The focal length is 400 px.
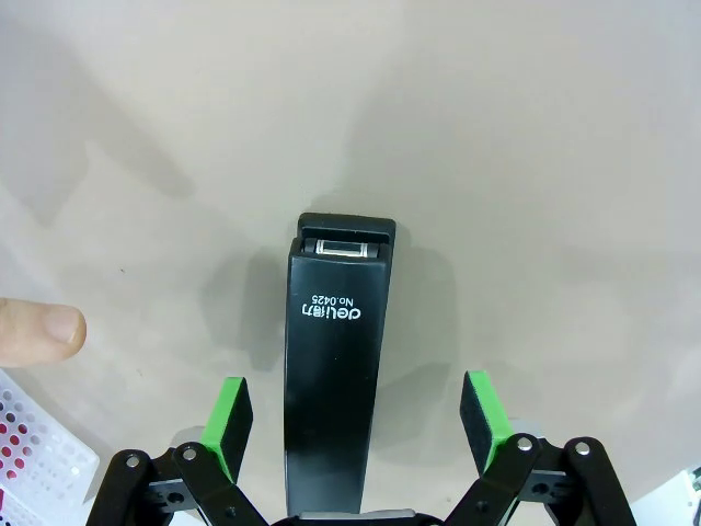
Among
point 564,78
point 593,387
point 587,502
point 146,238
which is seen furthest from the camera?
point 593,387

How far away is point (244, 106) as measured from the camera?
11.8 cm

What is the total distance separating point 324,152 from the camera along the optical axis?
0.124 metres

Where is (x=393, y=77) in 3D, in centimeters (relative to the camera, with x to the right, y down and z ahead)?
(1.3, -5.9, 11.1)

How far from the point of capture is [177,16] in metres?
0.103

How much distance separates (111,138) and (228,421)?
0.358ft

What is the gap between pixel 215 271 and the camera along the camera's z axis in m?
0.147

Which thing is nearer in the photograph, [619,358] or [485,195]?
[485,195]

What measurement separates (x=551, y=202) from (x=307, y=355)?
0.315ft

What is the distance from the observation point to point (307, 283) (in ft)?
0.355

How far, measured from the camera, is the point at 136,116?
0.394 feet

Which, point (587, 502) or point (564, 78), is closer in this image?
point (587, 502)

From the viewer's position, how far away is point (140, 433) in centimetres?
20.6

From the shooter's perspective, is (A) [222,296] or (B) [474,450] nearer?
(B) [474,450]

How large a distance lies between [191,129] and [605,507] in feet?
0.528

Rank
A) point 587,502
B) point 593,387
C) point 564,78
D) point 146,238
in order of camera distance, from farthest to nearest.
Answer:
point 593,387 → point 146,238 → point 564,78 → point 587,502

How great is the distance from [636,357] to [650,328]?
0.017 metres

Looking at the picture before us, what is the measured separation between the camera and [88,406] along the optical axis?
7.94 inches

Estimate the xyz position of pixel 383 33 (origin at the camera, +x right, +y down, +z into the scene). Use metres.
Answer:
(0.010, -0.071, 0.105)

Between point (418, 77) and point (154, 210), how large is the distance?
0.105 meters

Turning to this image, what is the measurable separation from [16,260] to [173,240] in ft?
0.348

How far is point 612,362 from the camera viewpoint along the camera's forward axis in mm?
156

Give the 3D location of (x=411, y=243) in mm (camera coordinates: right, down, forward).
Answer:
(21, -9, 136)
